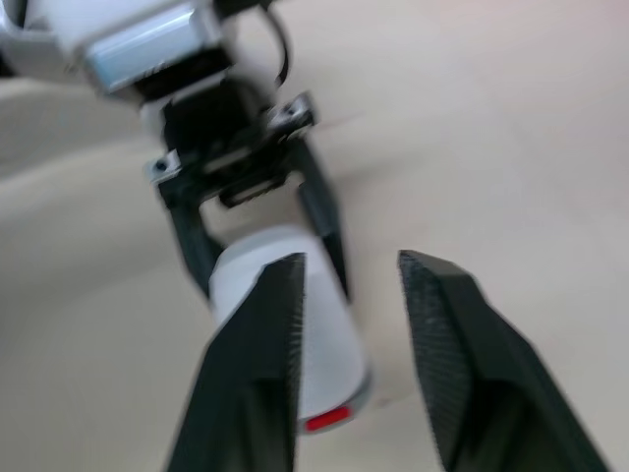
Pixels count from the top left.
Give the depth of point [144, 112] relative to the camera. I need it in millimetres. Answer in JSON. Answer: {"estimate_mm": 182}
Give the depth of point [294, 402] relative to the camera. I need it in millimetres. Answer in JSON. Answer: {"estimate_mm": 71}
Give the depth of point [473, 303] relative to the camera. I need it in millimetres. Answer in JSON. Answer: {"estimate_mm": 69}
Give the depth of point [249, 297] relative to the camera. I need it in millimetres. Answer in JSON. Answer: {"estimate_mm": 75}
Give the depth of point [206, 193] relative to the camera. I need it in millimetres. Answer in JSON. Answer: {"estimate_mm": 175}
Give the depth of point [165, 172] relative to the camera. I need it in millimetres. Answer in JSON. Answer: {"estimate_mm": 168}
